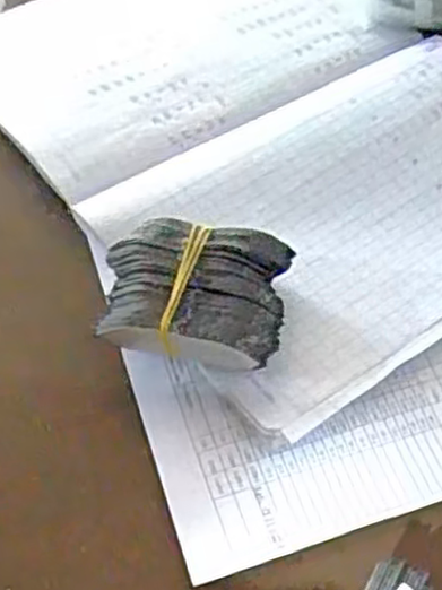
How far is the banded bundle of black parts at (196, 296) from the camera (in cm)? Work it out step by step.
Edge pixels: (108, 268), (282, 300)
True span ~ 8.1 cm
Span in pixels = sqrt((282 - 108)**2 + (300 - 268)**2) = 177 px
Focal length ~ 820 px
Distance = focal length * true span / span in pixels = 820 * 8.1 / 177 = 37.5 cm
